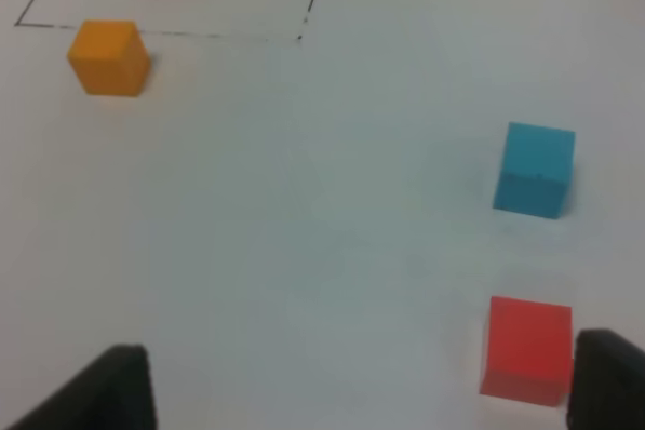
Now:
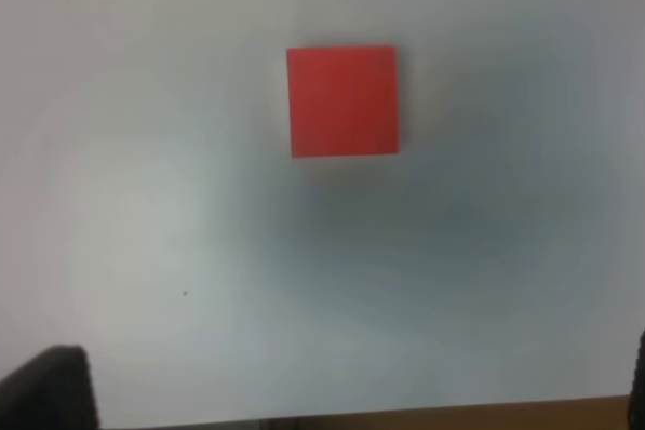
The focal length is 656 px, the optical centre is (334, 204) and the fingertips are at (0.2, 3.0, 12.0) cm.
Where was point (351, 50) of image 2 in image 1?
[538, 304]
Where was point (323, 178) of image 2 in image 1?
[499, 421]
